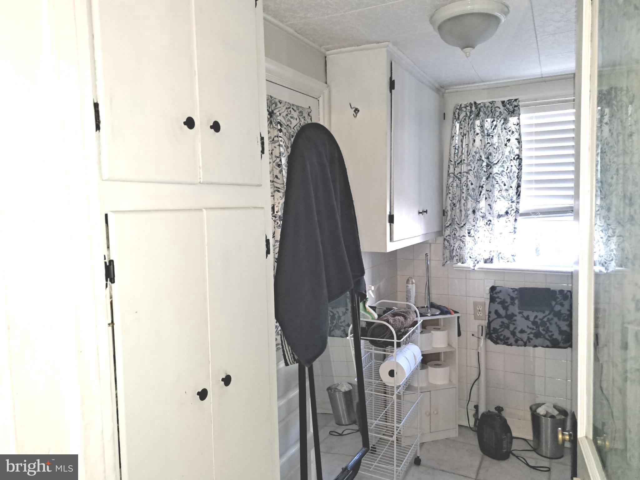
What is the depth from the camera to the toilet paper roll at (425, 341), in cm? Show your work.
Edge pixels: (425, 329), (425, 350)
True size across the line of sight: about 12.8 cm
Size in the image = 350 - 329 = 21 px
Focal length: about 440 px
Distance = focal length * true size / size in the image = 440 * 12.8 / 21 = 268.2 cm
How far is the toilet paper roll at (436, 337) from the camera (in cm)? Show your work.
Edge pixels: (427, 329), (446, 329)
True size across the line of sight: about 12.2 cm
Size in the image = 446 - 427 = 19 px
Distance = focal length * true size / size in the image = 440 * 12.2 / 19 = 282.5 cm
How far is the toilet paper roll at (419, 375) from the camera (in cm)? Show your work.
Edge pixels: (421, 363), (421, 387)
True size across the line of sight: about 14.7 cm
Size in the image = 387 - 363 = 24 px
Distance = focal length * true size / size in the image = 440 * 14.7 / 24 = 269.5 cm
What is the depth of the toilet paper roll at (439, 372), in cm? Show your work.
Edge pixels: (438, 360), (438, 384)
True size across the line of sight: about 14.7 cm
Size in the image = 384 - 360 = 24 px
Distance = focal length * true size / size in the image = 440 * 14.7 / 24 = 269.5 cm
